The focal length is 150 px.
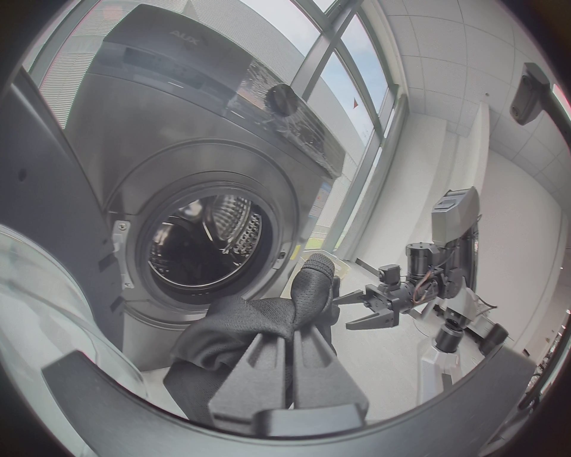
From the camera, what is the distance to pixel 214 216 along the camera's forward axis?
0.560 meters

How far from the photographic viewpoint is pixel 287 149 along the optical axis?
286 millimetres

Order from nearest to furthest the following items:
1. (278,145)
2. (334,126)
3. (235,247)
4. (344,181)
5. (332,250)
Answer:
(278,145) < (235,247) < (334,126) < (344,181) < (332,250)

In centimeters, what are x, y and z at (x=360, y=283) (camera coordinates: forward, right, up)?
(166.6, 89.6, -66.6)

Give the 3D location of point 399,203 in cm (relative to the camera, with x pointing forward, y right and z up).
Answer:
(188.8, 164.4, 35.5)

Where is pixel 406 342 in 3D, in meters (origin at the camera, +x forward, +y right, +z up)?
(0.859, 0.990, -0.932)

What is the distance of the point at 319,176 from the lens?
1.291ft

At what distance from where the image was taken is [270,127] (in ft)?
0.781

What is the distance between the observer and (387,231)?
6.596ft

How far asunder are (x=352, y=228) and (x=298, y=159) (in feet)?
6.627

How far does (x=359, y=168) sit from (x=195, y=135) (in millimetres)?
2133

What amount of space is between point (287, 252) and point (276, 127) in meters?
0.336

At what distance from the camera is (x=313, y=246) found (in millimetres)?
2054

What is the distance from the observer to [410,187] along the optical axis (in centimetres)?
177.4

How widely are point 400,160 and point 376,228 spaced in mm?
1094

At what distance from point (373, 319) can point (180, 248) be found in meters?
0.622

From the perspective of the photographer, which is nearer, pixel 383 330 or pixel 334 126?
pixel 383 330

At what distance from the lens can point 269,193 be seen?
32.6 centimetres

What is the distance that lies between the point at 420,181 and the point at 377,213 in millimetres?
792

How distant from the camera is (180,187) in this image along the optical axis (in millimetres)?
202

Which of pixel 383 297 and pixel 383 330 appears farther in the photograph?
pixel 383 330

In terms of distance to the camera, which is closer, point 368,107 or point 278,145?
point 278,145

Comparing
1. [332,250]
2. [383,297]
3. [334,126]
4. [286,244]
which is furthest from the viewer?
[332,250]
